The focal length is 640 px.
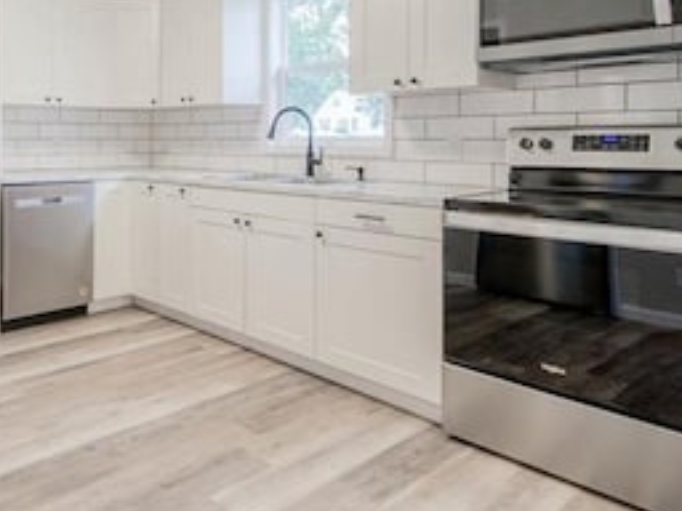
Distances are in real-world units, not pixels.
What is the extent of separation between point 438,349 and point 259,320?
38.7 inches

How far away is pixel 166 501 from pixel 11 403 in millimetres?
982

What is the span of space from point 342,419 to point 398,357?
35 cm

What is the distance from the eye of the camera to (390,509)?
2324 mm

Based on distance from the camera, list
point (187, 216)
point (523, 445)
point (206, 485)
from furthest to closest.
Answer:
1. point (187, 216)
2. point (523, 445)
3. point (206, 485)

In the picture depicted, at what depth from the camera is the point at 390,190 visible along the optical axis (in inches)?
129

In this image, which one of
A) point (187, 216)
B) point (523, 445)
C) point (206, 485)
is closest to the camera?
point (206, 485)

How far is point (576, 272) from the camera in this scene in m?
2.46

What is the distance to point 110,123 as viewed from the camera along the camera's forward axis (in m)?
4.50

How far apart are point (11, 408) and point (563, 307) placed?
7.06ft

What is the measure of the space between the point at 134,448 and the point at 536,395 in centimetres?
144

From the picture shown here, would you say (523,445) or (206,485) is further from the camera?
(523,445)

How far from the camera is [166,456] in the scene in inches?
95.3

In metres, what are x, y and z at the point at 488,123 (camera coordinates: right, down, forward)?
(0.63, -0.64, 3.21)

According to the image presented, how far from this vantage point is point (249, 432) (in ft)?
8.82

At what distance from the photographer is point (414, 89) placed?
3039 mm

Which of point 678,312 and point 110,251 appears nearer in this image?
point 678,312

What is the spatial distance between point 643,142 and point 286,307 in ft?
5.40

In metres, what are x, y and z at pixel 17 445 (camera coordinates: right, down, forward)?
(-1.22, 0.72, 2.34)

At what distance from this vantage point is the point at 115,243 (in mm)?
4017

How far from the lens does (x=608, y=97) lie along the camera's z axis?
292 cm

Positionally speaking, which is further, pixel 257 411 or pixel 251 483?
pixel 257 411

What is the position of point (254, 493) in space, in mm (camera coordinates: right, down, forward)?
(-324, 767, 2288)
